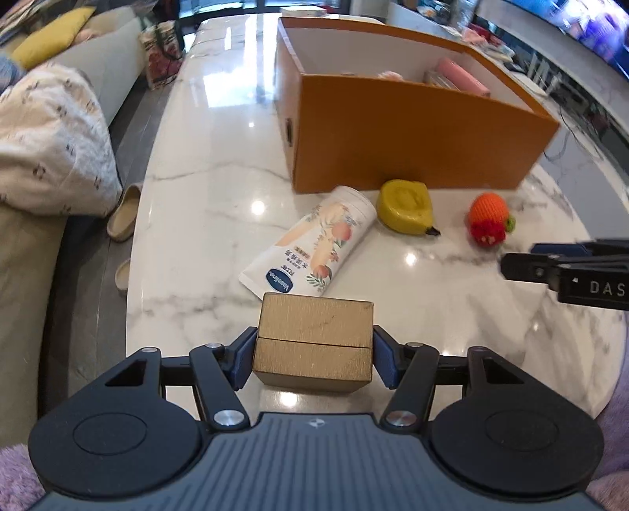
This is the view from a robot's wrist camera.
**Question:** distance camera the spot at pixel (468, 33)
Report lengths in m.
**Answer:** Around 1.188 metres.

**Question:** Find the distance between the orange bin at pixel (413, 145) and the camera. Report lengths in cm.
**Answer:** Around 23.6 centimetres.

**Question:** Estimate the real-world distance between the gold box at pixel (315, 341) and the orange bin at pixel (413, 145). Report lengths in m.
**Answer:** Around 0.194 metres.

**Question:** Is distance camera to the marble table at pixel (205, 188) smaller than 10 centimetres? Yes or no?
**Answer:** No.

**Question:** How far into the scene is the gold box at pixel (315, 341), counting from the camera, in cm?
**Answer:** Around 13.4 centimetres.

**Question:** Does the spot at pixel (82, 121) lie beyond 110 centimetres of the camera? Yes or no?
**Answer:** No.

